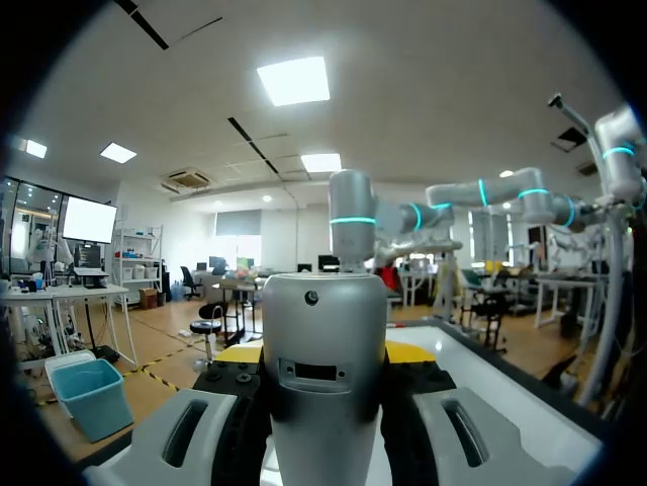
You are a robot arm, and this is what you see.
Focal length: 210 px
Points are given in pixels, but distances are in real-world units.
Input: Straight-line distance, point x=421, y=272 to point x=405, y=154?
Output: 251.5cm
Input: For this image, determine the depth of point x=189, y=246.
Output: 483.8cm
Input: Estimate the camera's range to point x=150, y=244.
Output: 364.2cm
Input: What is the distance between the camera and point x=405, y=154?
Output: 290.1cm
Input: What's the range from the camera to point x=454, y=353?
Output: 44.0cm
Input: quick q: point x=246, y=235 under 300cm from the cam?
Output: No
